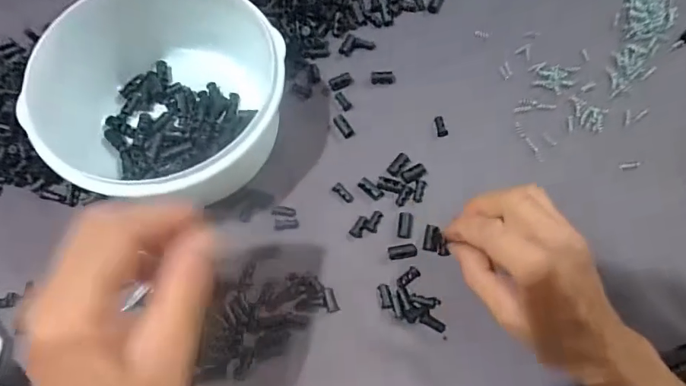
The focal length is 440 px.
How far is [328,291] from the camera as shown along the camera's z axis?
11.95 inches

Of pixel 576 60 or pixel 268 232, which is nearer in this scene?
pixel 268 232

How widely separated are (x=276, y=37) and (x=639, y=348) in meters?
0.294

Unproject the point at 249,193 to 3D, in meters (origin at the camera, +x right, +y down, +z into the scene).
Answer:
(-0.070, 0.000, 0.327)

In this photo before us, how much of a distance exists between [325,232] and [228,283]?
7.7 cm

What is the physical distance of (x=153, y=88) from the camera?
0.344m

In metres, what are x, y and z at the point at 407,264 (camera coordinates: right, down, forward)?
(0.046, 0.051, 0.313)

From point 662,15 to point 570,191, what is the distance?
18.6cm

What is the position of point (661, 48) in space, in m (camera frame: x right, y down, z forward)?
(0.273, -0.124, 0.374)

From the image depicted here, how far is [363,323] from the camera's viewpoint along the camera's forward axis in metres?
0.303

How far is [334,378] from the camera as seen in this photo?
0.960 feet

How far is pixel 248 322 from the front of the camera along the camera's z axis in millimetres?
298

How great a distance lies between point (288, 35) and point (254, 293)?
0.692 feet

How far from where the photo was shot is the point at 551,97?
1.177ft

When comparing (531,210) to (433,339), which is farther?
(433,339)

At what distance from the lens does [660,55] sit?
0.372m

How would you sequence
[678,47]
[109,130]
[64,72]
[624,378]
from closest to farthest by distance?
1. [624,378]
2. [64,72]
3. [109,130]
4. [678,47]

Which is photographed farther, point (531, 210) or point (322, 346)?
point (322, 346)

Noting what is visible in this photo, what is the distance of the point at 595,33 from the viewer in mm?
377

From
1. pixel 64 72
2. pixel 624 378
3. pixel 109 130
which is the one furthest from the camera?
pixel 109 130

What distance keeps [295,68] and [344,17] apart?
6.5 centimetres

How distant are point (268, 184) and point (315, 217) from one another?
0.146ft

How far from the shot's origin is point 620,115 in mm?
353
